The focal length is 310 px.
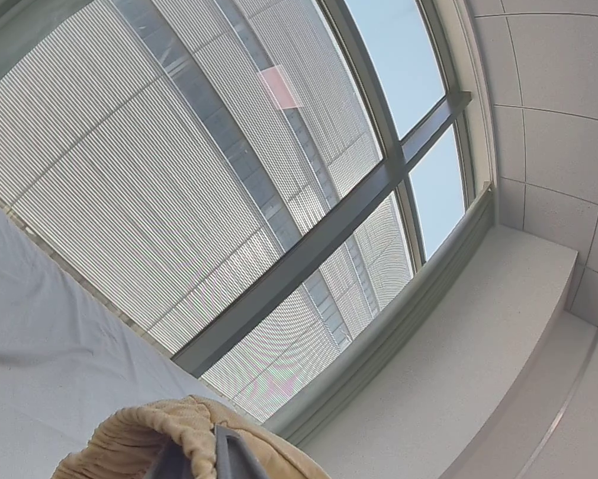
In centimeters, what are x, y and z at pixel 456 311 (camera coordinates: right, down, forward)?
(120.8, 50.2, 226.8)

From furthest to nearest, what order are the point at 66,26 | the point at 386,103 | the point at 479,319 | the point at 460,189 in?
the point at 460,189, the point at 479,319, the point at 386,103, the point at 66,26

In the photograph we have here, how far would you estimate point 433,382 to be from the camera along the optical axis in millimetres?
1944

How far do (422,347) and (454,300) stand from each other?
46.5 cm

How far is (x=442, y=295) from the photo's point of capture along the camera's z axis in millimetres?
2368

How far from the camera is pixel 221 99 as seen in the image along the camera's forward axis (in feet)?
3.81

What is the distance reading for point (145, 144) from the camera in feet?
3.30

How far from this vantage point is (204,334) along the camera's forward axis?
4.562ft

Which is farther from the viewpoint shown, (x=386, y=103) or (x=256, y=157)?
(x=386, y=103)

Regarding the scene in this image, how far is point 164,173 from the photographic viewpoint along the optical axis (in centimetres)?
108.3

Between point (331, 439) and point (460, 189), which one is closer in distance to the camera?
point (331, 439)

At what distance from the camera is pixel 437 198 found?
7.713 feet

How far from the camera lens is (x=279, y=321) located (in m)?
1.57

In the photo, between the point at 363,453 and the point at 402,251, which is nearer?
the point at 363,453

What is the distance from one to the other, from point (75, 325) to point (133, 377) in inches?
8.41

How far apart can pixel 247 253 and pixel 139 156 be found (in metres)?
0.67

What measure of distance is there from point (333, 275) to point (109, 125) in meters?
1.33

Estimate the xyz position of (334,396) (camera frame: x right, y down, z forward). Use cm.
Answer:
(26.6, 97.7, 184.6)

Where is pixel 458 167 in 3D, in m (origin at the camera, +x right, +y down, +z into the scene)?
(1.314, -0.583, 2.484)

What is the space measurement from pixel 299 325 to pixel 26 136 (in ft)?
5.03

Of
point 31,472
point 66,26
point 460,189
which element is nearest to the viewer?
point 31,472

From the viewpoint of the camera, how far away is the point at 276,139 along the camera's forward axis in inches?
54.25

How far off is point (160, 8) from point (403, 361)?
95.34 inches
